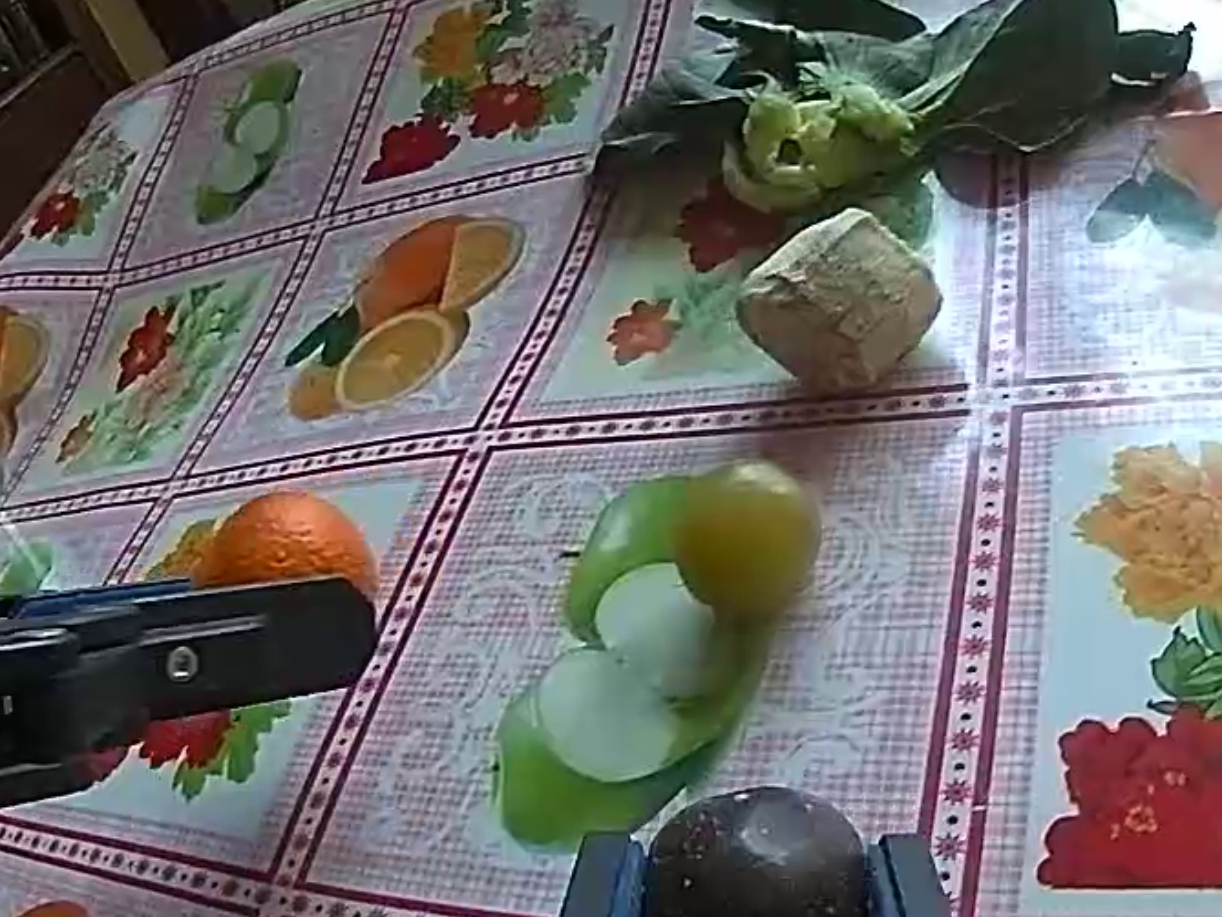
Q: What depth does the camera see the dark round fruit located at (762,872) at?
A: 11.5 cm.
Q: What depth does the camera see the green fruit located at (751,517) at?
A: 19.5 cm.
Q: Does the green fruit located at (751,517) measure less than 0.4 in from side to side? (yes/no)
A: No.
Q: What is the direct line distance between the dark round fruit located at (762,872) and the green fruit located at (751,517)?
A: 9.0 cm.
